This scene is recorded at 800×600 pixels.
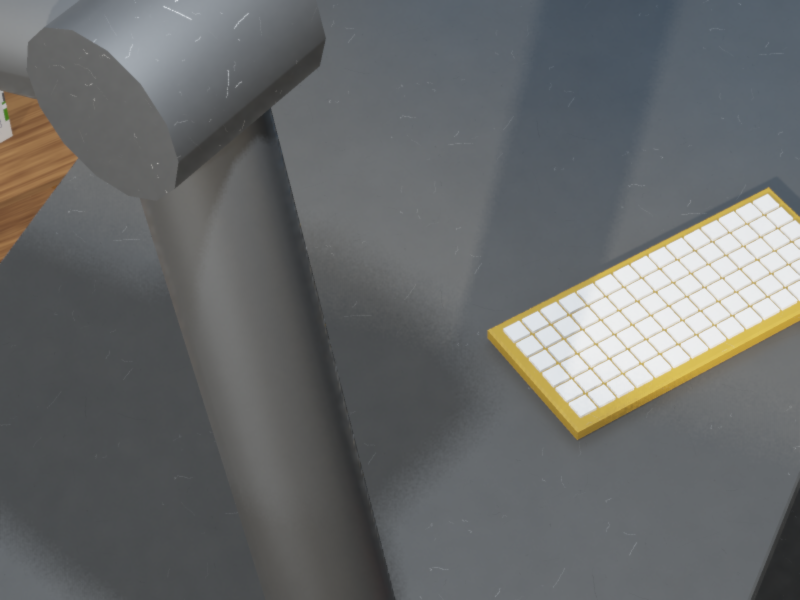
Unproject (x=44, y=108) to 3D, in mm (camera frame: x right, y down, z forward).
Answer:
(-185, -100, 1176)

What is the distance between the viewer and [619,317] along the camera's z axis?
6.242 ft

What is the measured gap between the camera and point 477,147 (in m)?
2.061

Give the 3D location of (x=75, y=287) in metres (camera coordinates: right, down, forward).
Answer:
(-0.281, -0.011, 1.958)

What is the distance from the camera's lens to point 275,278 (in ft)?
4.049

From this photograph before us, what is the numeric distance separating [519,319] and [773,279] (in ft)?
0.726

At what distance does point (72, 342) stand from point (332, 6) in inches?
18.57

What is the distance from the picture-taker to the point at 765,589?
8.176ft

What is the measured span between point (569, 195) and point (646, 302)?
0.506ft

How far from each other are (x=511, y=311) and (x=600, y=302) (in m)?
0.077

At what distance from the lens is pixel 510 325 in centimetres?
189.9

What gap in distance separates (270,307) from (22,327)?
0.732 meters

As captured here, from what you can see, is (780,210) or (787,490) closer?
(787,490)

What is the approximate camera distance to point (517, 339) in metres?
1.889

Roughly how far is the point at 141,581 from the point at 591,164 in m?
0.582

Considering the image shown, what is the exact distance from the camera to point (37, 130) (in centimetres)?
257.4

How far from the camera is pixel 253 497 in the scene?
1.347 metres

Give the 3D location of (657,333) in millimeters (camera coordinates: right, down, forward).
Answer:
(216, 28, 1894)

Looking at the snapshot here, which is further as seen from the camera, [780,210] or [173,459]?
[780,210]

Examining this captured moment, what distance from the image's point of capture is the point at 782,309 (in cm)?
190.8
